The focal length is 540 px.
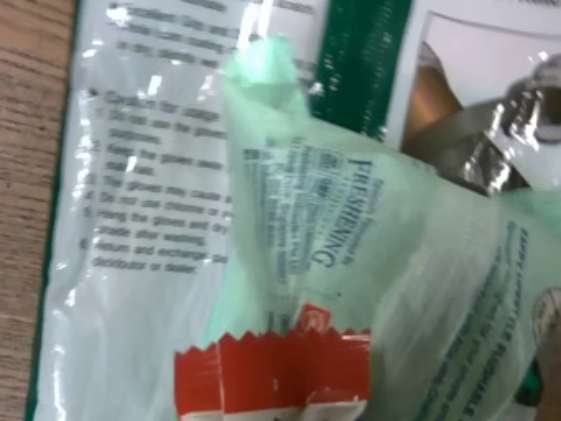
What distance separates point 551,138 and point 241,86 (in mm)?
75

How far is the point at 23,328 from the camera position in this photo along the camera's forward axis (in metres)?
0.130

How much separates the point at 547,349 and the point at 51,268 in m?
0.136

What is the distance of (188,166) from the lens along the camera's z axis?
12.3 centimetres

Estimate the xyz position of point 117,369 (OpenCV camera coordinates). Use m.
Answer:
(-0.038, 0.037, 0.125)

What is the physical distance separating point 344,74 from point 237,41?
2.5 centimetres

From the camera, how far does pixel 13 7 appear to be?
0.125 metres

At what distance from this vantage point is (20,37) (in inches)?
4.96

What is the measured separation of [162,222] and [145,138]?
20 mm

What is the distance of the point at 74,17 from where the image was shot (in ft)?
0.413

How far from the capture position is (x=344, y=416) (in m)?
0.071

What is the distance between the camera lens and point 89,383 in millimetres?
125

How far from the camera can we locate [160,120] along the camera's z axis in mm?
123

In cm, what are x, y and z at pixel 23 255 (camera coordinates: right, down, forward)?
(-6.2, 1.1, 12.9)

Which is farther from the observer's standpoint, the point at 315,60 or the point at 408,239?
the point at 315,60

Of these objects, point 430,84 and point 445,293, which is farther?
point 430,84

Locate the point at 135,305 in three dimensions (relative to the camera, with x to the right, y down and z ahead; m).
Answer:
(-0.034, 0.022, 0.125)

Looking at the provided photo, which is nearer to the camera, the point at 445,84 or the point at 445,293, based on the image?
the point at 445,293

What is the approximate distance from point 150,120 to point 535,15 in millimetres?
94

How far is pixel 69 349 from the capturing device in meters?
0.124

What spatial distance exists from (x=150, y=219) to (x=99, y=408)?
0.047 metres
